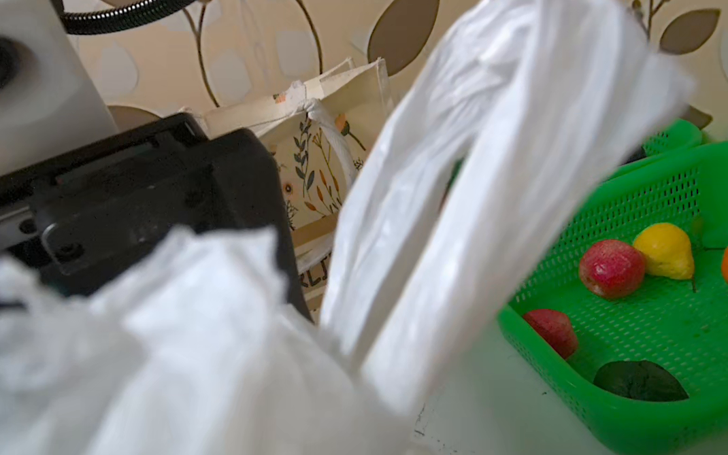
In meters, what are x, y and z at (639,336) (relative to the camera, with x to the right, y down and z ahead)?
(0.273, 0.106, 0.485)

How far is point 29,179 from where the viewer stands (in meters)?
0.109

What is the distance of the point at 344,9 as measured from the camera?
26.83 inches

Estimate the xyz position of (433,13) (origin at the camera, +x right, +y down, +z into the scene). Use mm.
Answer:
(99, -294, 724)

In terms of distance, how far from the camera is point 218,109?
60.5 centimetres

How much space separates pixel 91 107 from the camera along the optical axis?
0.349ft

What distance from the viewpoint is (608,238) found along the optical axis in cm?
56.3

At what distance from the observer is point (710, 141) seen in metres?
0.631

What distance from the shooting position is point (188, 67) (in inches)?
25.20

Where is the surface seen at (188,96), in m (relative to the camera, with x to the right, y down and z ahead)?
(-0.254, -0.175, 0.652)

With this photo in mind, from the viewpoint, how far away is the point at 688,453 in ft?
1.253

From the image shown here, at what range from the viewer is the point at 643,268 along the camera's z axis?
20.18 inches
